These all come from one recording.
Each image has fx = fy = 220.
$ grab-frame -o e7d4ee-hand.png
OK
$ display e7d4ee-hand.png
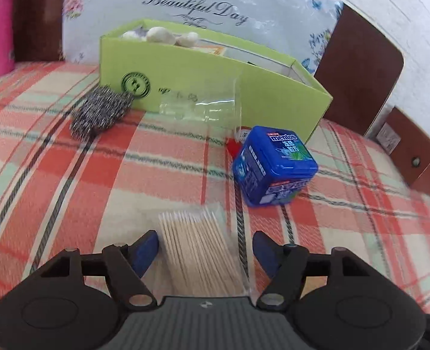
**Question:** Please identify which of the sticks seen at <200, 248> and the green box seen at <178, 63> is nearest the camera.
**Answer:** the sticks

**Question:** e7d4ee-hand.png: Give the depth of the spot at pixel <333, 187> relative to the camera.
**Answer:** 27 centimetres

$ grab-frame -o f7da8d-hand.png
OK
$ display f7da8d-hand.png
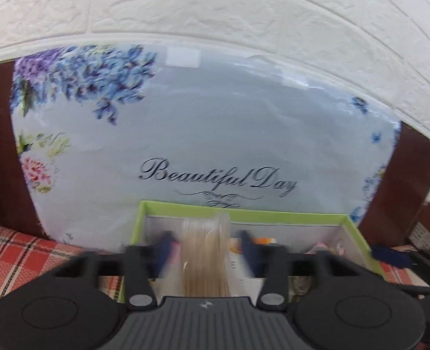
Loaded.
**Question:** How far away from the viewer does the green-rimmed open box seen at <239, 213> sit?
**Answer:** 25 centimetres

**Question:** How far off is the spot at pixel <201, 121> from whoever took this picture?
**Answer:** 20 centimetres

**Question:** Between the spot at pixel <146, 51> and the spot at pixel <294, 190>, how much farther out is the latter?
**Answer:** 8 centimetres

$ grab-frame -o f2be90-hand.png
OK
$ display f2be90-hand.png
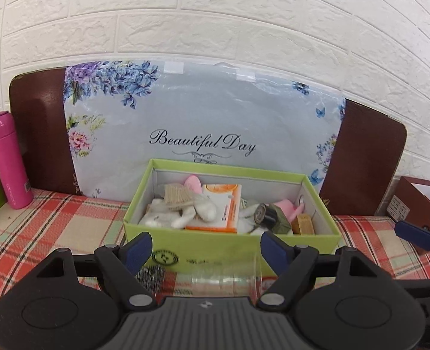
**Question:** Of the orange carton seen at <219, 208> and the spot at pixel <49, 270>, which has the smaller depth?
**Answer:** the spot at pixel <49, 270>

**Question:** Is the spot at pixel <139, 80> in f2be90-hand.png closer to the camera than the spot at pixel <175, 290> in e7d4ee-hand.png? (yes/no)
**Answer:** no

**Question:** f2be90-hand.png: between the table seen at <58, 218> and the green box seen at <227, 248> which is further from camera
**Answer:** the table

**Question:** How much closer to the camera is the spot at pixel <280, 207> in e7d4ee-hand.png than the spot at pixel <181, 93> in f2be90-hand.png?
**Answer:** 10 centimetres

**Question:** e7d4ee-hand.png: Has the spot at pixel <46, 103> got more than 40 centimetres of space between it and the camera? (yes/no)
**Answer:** no

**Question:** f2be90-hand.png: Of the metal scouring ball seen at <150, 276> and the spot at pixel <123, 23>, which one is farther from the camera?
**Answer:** the spot at pixel <123, 23>

